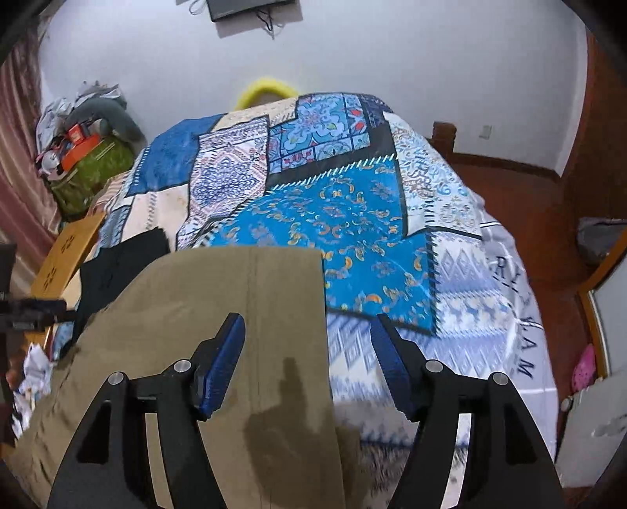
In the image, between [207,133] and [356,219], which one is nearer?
[356,219]

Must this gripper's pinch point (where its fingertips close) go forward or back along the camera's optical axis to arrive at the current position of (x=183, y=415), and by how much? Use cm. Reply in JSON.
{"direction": "back", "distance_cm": 7.9}

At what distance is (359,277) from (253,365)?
0.124 metres

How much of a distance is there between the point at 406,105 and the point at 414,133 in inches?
38.84

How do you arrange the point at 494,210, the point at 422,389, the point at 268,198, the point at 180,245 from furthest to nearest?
1. the point at 494,210
2. the point at 180,245
3. the point at 268,198
4. the point at 422,389

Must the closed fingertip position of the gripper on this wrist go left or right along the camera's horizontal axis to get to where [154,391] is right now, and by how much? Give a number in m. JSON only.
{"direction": "left", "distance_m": 0.049}

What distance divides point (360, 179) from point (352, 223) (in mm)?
95

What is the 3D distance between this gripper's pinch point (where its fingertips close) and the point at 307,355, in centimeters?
6.8

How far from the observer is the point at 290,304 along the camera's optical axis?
7.91 inches

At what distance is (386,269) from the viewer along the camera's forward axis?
0.242 m

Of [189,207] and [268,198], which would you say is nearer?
[268,198]

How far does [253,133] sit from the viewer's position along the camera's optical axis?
45.0 cm

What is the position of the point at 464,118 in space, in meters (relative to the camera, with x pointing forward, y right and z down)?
(0.989, 0.905, -0.811)

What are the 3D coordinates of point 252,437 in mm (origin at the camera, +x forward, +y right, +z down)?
(139, -39, 130)

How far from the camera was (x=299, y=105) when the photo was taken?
425mm

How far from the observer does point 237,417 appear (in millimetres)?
147

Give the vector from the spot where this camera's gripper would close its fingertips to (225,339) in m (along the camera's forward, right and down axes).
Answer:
(-0.041, -0.033, -0.005)

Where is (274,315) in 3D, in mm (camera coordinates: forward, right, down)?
(197, -27, 47)

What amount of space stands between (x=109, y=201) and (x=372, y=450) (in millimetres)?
1000

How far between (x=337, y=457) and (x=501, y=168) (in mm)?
1829

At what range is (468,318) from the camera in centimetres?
20.4

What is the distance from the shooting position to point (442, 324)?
216mm

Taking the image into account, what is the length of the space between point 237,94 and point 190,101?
0.955ft

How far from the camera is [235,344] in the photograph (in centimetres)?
9.5

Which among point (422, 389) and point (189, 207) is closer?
point (422, 389)

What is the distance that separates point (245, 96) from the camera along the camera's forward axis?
1.020 meters

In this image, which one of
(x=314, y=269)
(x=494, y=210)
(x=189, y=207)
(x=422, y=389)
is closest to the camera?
(x=422, y=389)
